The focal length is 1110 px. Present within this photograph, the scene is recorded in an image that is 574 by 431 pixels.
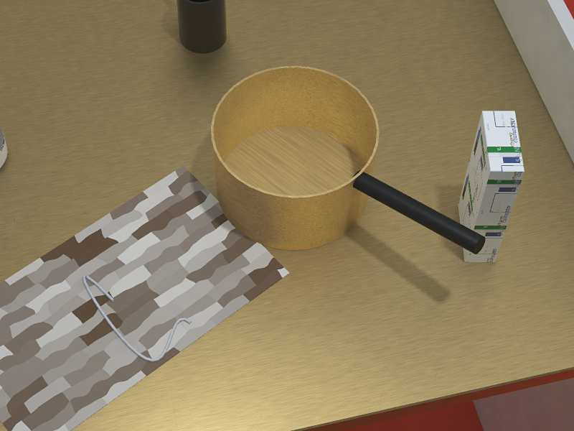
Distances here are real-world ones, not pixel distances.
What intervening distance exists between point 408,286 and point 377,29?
1.387 ft

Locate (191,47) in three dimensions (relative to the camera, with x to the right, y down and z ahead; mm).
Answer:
(-131, -231, 1536)

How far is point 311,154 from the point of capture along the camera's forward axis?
144.0cm

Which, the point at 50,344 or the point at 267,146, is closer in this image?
the point at 50,344

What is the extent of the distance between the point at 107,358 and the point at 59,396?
68 mm

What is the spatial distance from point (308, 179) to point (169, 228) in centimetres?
18.8

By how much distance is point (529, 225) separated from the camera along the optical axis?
4.559ft

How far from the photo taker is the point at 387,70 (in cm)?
153.0

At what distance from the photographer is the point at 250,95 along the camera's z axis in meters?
1.392

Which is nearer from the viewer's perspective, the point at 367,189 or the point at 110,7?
the point at 367,189

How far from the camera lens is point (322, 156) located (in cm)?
143.8

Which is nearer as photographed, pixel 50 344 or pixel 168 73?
pixel 50 344

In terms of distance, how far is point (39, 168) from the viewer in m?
1.425

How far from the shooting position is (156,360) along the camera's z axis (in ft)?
4.168

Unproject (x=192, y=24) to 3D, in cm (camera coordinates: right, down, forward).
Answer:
(-12.7, -25.7, 149.6)

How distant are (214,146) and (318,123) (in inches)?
7.80

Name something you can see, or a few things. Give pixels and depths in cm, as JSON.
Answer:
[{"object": "box", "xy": [491, 182], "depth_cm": 122.0}]

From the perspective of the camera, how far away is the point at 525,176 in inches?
56.39
